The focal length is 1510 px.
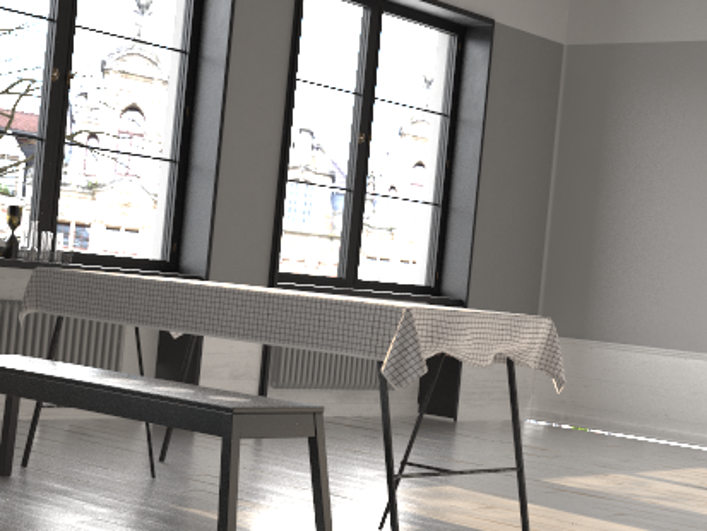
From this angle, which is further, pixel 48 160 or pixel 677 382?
pixel 677 382

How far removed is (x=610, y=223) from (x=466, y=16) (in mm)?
1746

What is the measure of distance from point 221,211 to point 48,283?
7.94 feet

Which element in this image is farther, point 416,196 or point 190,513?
point 416,196

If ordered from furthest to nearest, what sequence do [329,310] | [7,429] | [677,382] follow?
[677,382]
[7,429]
[329,310]

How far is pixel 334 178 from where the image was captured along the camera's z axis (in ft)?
179

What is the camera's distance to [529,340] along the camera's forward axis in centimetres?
518

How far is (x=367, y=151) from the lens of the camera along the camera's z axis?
9340mm

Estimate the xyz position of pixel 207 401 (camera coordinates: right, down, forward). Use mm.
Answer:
(-423, 398, 4435)

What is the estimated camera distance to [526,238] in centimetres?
1034

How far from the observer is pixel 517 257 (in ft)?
33.7

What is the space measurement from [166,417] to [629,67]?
642cm

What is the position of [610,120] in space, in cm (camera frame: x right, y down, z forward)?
(175, -98, 1025)

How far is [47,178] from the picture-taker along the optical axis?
7.57 meters

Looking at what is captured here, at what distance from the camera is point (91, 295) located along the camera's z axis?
567 centimetres

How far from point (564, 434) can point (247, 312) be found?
4.86 m

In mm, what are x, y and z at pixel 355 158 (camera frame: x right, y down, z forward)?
(14, -652, 9274)

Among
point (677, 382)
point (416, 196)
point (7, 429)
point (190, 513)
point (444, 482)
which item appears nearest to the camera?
point (190, 513)

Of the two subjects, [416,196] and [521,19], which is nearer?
[521,19]

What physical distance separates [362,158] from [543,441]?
80.5 inches

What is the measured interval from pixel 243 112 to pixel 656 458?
10.0 feet

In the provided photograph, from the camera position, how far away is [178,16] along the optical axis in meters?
8.41

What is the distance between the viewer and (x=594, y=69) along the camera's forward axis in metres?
10.4
